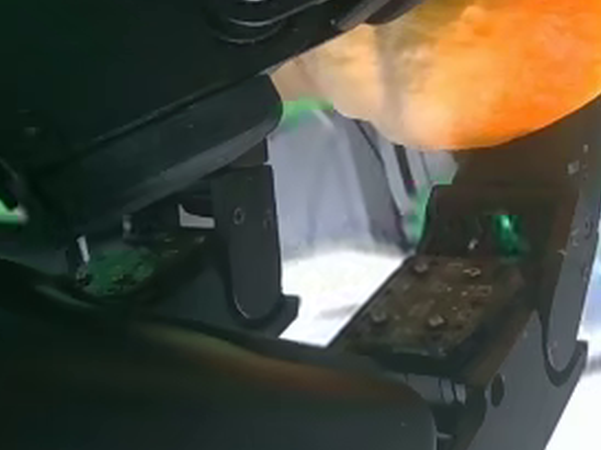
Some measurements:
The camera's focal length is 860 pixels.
The point at (586, 426) is farther from the camera than the point at (77, 31) by 71 inches.
Along the camera's viewing axis, the point at (121, 34) is 3 inches out.
The camera sees the point at (14, 69) at a depth of 3 inches.
